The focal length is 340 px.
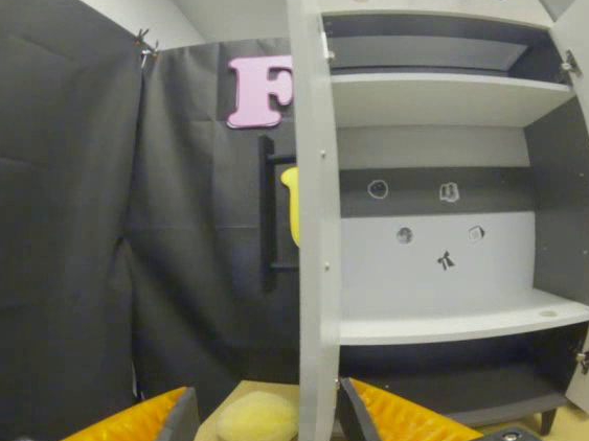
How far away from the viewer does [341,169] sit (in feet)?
2.591

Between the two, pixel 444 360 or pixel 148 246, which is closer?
pixel 444 360

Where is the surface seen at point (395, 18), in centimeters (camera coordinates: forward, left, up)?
(50.9, -20.4, 43.5)

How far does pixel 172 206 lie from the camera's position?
1.036m

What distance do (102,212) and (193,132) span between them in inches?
17.50

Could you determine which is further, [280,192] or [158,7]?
[158,7]

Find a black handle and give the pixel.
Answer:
[266, 214]

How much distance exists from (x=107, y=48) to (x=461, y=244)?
1.384 metres

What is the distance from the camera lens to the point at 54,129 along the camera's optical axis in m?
0.750

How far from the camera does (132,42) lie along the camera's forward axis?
1.114 metres

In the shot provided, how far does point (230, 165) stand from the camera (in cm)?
105.6

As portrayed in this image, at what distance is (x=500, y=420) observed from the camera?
43.2cm

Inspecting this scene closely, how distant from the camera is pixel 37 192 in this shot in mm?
687

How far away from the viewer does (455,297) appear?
738 mm

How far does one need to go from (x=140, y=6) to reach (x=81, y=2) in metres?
1.425

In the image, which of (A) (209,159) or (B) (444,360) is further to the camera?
(A) (209,159)

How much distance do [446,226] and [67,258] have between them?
3.257 feet

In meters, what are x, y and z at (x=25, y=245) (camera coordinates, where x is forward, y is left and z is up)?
(0.636, 0.666, -0.071)
